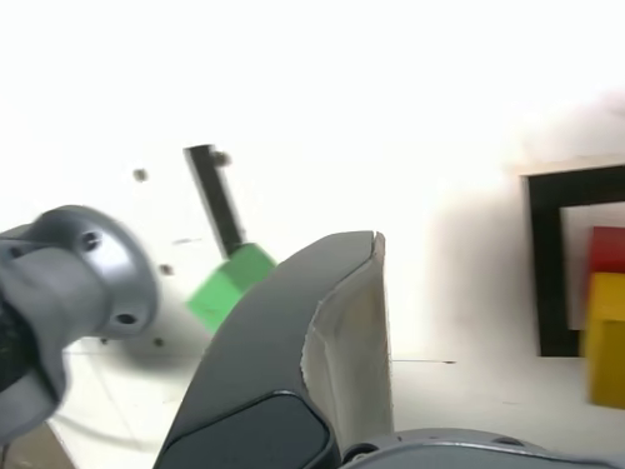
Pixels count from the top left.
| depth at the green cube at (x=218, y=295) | 279 mm |
